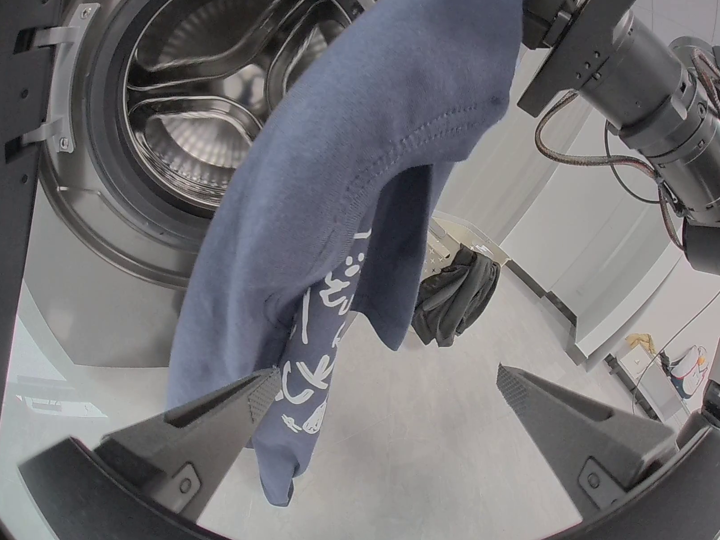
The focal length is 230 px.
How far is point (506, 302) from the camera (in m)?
1.515
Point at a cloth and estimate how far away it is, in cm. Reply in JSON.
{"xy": [454, 296], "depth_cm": 64.0}
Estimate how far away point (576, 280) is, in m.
1.827
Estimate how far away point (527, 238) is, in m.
2.107
